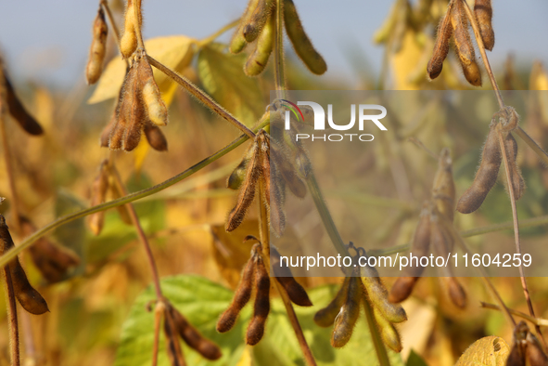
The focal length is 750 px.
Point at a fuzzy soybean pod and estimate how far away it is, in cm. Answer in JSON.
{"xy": [416, 251], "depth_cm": 32.9}
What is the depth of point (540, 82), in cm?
51.7
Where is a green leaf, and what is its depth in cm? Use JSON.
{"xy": [230, 83], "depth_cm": 45.4}
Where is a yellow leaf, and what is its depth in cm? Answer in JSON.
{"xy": [159, 51], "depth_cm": 44.5}
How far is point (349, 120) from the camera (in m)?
0.385
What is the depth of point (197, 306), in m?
0.469
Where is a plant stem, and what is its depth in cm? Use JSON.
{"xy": [140, 232], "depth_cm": 42.5}
